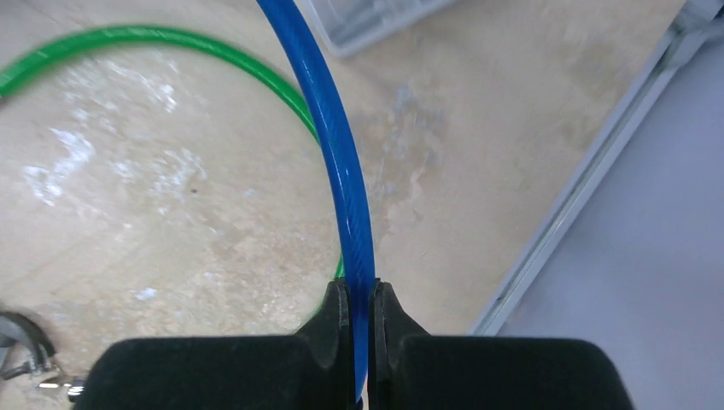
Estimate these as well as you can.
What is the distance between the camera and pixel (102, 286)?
~29.3 cm
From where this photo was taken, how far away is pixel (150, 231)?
~29.0 cm
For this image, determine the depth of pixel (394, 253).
~30.7 cm
